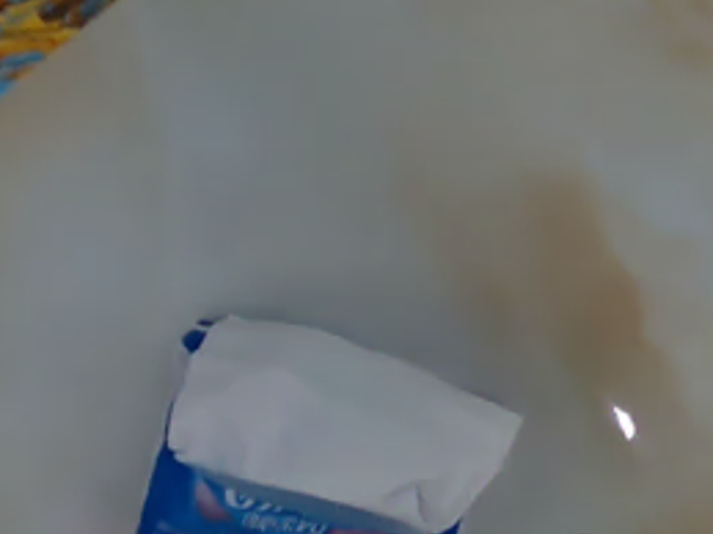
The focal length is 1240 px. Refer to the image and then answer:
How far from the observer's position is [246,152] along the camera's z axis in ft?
1.781

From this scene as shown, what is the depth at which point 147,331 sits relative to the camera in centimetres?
56.4

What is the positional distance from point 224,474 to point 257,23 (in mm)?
189

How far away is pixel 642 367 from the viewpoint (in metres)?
0.540

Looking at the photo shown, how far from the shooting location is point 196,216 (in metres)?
0.551

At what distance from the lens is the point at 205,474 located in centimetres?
51.5

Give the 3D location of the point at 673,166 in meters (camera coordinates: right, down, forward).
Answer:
(0.135, -0.043, 0.521)

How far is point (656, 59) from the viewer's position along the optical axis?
1.683 feet

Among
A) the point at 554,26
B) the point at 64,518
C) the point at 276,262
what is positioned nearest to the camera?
the point at 554,26

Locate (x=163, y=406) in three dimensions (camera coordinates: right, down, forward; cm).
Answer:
(-8.7, 6.3, 57.1)

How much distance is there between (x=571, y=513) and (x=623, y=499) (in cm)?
2.4

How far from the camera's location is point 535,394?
548 millimetres

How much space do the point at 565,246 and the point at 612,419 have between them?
0.266 ft

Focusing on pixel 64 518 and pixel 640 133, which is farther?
pixel 64 518

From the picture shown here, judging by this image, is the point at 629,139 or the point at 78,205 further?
the point at 78,205

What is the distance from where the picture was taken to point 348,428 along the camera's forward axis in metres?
0.518

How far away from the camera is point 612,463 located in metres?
0.551

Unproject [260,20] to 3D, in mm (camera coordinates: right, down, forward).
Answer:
(-41, -105, 531)

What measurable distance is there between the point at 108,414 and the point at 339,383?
11.4 centimetres

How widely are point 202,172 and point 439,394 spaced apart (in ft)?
0.466

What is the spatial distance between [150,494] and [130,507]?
0.198 ft

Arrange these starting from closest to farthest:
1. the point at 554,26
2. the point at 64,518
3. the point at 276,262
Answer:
the point at 554,26, the point at 276,262, the point at 64,518
